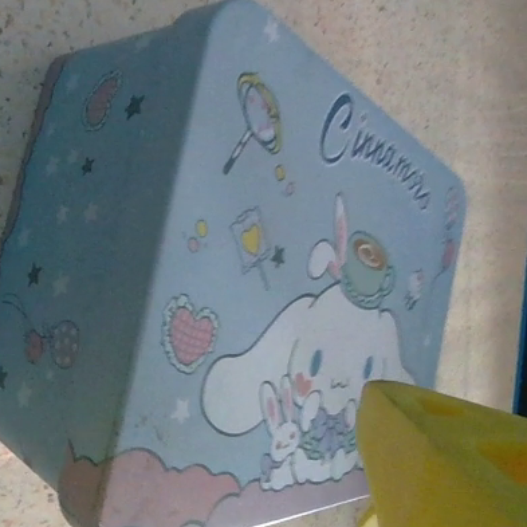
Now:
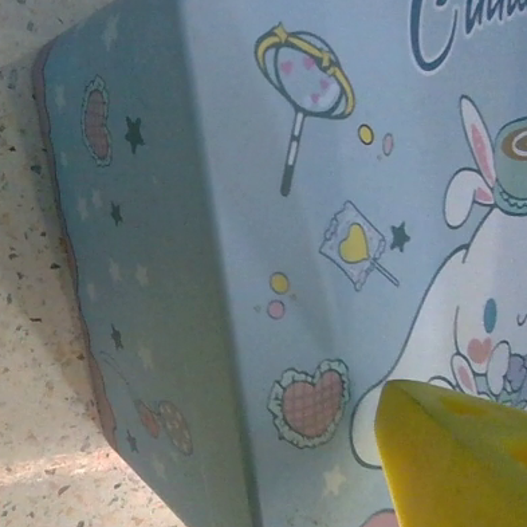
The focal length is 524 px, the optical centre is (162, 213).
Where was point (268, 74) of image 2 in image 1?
moved
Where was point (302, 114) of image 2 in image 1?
moved
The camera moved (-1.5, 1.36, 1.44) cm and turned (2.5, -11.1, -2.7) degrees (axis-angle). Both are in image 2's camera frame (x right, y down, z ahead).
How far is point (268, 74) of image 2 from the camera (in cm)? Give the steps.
Match in image 1: it moved, so can't triangulate
Depth by eye ≈ 7.8 cm
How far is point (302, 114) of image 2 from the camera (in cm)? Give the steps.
Match in image 1: it moved, so can't triangulate
Depth by eye ≈ 8.3 cm
